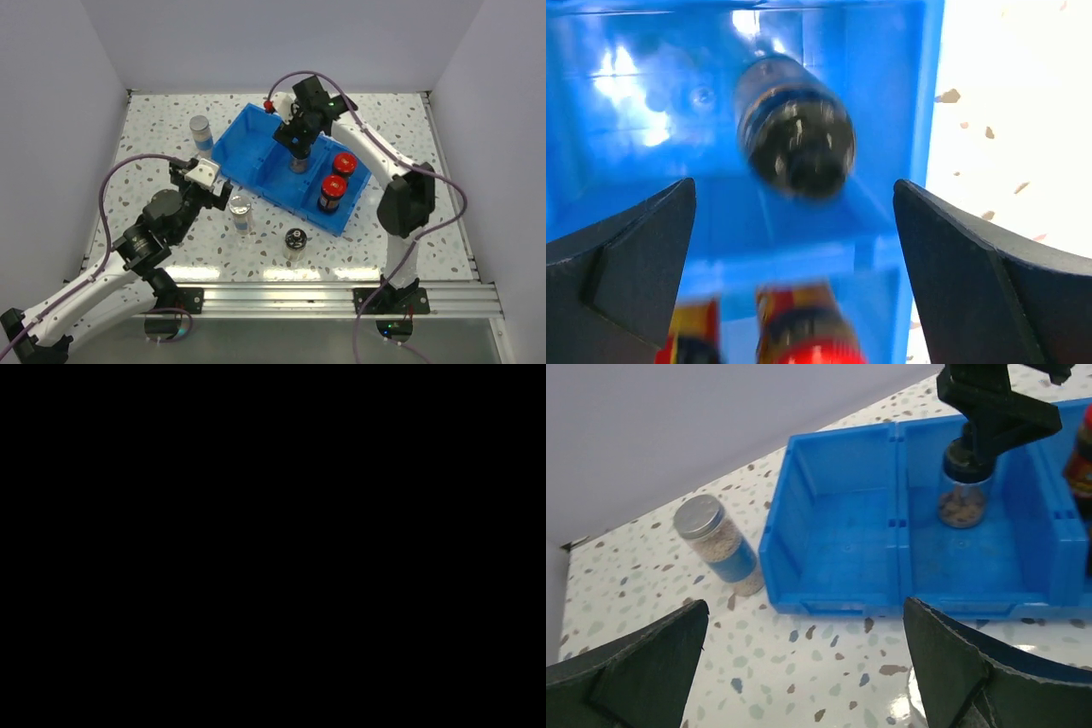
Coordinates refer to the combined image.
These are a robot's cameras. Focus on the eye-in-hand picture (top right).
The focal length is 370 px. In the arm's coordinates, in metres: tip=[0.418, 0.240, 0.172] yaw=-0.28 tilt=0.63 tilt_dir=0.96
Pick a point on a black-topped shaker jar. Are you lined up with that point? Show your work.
Black-topped shaker jar: at (795, 133)
Spot straight below the gripper: (787, 176)
Gap right in the picture ≈ 0.008 m
Gap up in the picture ≈ 0.014 m
Picture right, in the arm's axes = (cos(yaw), sin(yaw)) = (cos(-0.28), sin(-0.28)) = (0.961, -0.276)
Picture up, in the arm's axes = (-sin(yaw), cos(yaw)) = (0.276, 0.961)
Move = gap right × picture right + gap up × picture up = 0.008 × (0.961, -0.276) + 0.014 × (0.276, 0.961) = (0.012, 0.011) m
Goal = tip + move = (0.418, 0.240) + (0.012, 0.011) = (0.430, 0.251) m
Distance to move = √(0.012² + 0.011²) = 0.016 m
Lined up (within 0.02 m)? 0.016 < 0.02, so yes
